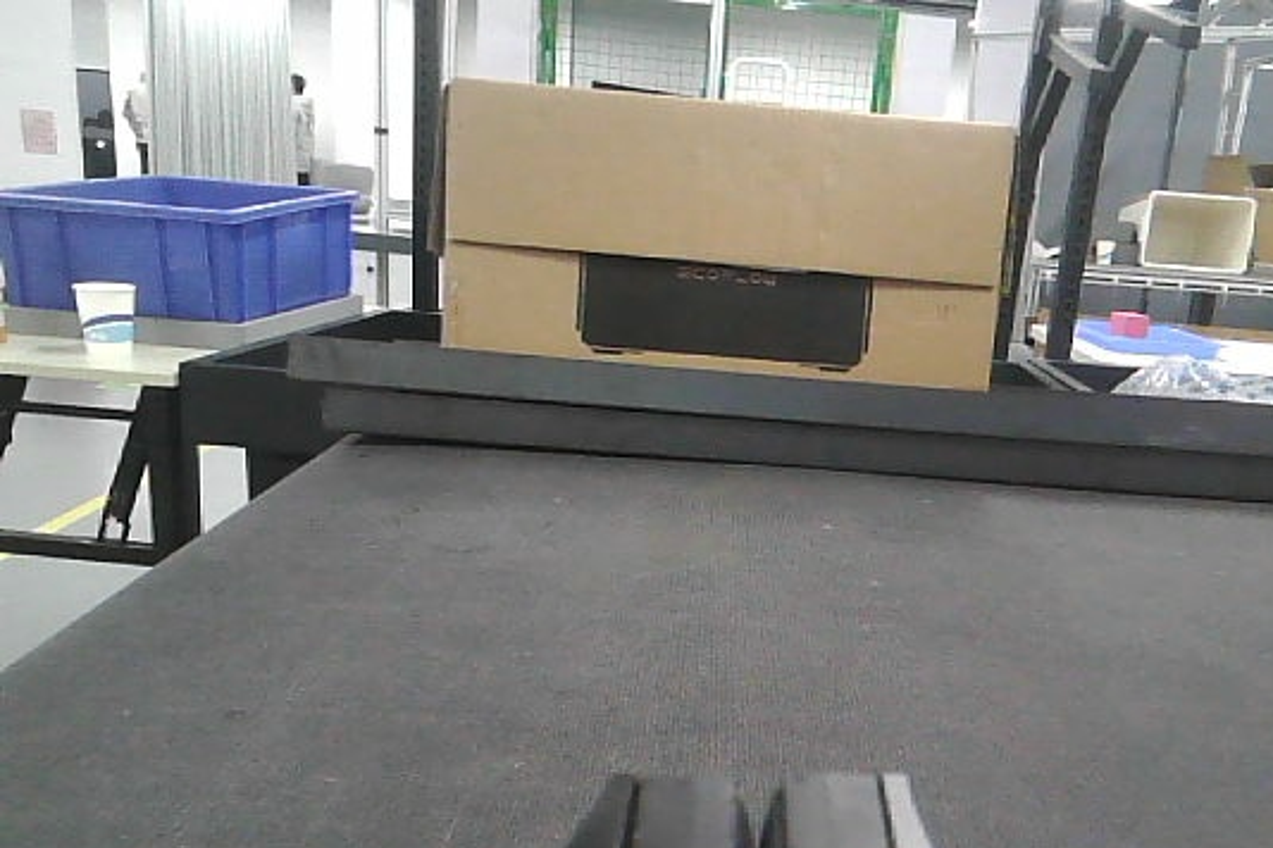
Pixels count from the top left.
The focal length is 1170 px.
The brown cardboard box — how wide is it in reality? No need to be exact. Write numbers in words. Twenty centimetres
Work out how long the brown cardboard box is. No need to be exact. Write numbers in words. Forty-five centimetres
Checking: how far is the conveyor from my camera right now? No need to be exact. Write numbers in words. Sixty-seven centimetres
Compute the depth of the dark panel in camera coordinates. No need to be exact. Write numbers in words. Ninety-five centimetres
